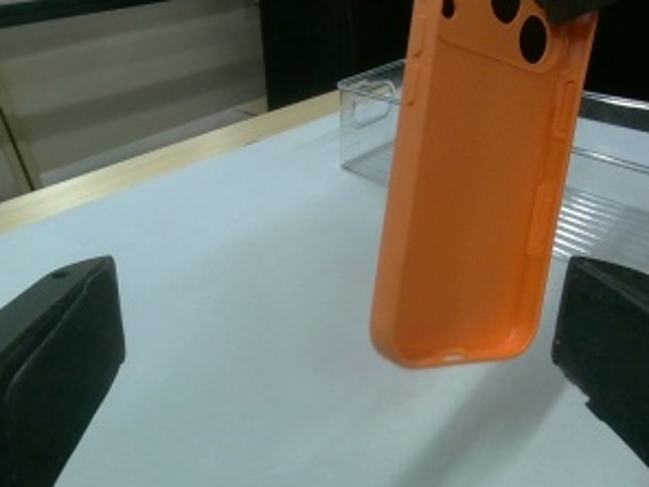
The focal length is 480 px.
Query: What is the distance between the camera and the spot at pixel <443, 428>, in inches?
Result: 8.4
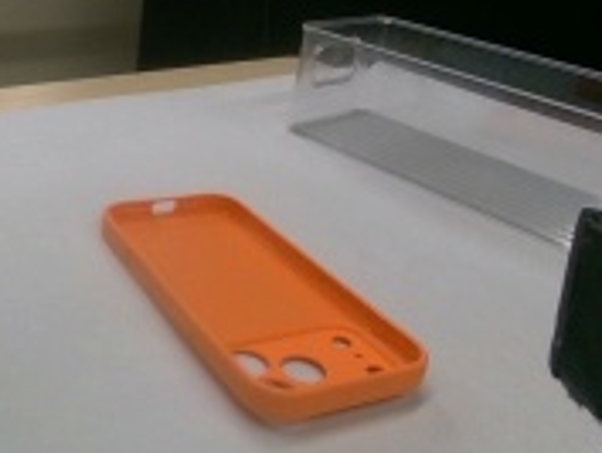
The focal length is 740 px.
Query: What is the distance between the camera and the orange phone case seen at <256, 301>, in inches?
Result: 12.3
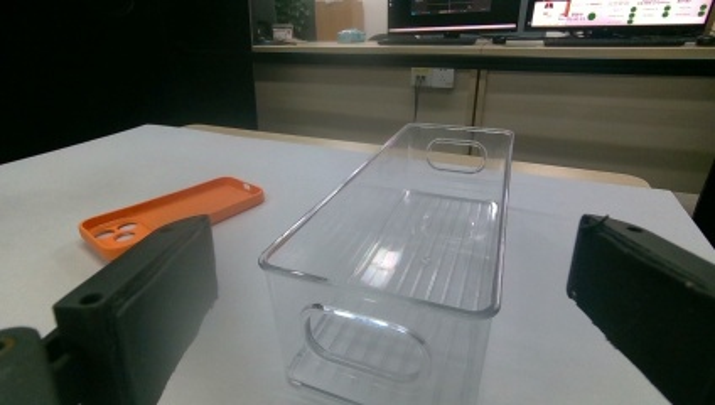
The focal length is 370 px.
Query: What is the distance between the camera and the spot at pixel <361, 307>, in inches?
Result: 5.7
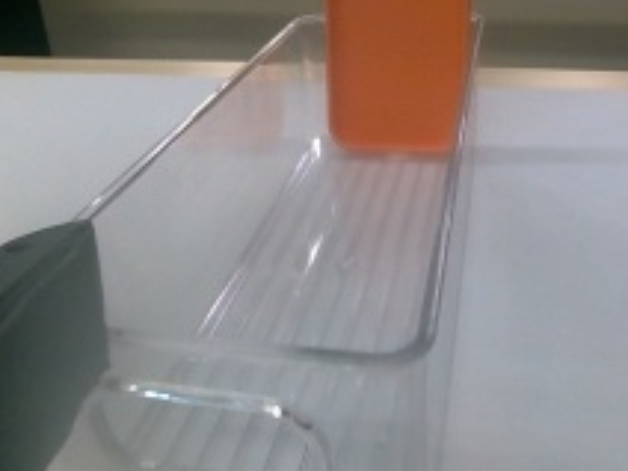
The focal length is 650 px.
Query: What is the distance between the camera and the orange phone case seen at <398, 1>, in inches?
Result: 12.8
